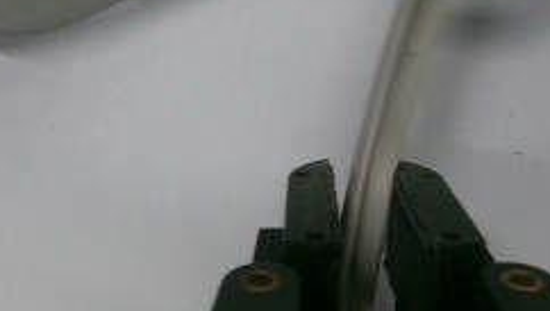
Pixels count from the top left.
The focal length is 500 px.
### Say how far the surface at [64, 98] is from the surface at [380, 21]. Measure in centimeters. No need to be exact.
~10 centimeters

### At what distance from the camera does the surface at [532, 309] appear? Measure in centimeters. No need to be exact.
Estimated at 6 centimeters.

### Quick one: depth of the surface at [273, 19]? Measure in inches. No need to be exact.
I'd estimate 6 inches.

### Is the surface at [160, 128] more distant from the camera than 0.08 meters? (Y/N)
Y

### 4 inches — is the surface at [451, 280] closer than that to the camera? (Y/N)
Y

